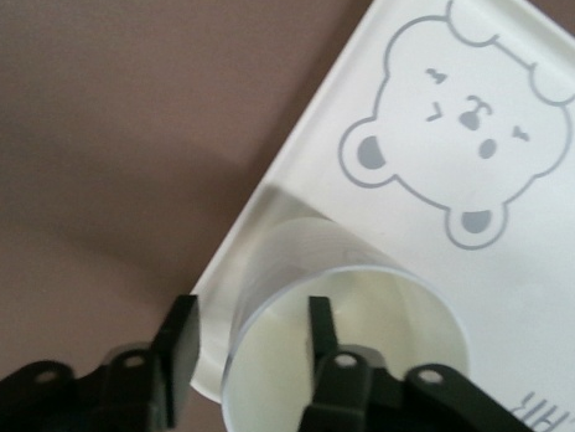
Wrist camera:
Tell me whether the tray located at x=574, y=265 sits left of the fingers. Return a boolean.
False
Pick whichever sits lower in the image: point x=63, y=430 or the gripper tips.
Point x=63, y=430
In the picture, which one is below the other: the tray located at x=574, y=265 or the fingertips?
The fingertips
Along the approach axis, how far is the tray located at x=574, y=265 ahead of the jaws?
7.4 centimeters
